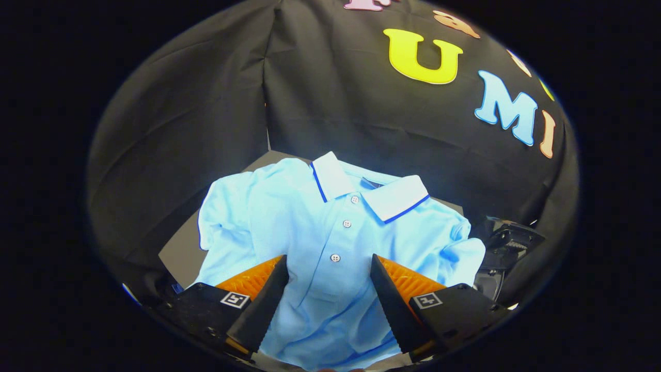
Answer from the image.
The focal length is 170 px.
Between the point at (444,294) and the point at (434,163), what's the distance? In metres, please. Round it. 0.74 metres.
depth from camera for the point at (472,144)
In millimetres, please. 512 millimetres.
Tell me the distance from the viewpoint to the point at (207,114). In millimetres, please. 407 millimetres.
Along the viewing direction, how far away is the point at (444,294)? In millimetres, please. 62 millimetres.
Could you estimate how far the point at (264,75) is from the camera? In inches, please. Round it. 18 inches.
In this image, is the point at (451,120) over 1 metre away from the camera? No.
